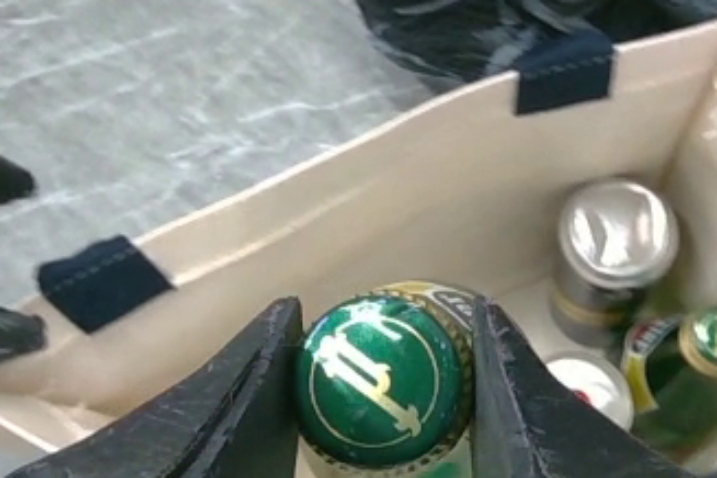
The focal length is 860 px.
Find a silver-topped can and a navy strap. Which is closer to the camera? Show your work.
Silver-topped can: pixel (615, 233), depth ≈ 40.6 cm
Navy strap: pixel (99, 283), depth ≈ 31.4 cm
Comparison: 31.4 < 40.6
Answer: navy strap
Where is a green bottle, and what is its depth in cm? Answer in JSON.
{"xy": [411, 397], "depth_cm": 9.8}
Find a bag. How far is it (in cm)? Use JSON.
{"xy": [450, 194], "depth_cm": 38.7}
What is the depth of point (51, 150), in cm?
60.6
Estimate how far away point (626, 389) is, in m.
0.396
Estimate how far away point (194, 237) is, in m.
0.316
